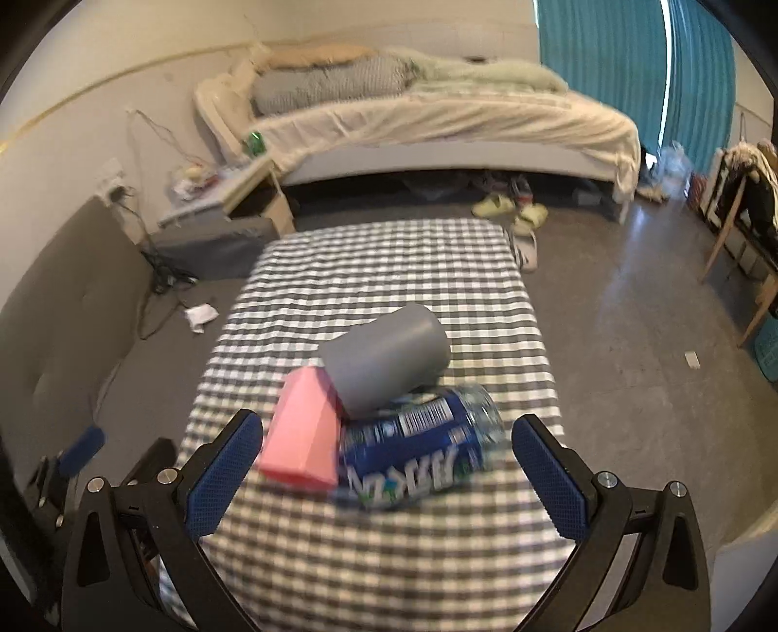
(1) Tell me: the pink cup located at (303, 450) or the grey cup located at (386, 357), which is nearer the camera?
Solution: The pink cup
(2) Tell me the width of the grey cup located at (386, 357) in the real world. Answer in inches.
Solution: 2.6 inches
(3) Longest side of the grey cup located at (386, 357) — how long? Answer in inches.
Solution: 4.0 inches
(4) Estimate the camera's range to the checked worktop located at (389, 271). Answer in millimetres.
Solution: 393 millimetres
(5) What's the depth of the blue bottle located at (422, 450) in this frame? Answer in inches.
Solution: 7.1 inches
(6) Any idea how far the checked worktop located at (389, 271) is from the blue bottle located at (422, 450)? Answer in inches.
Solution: 10.3 inches
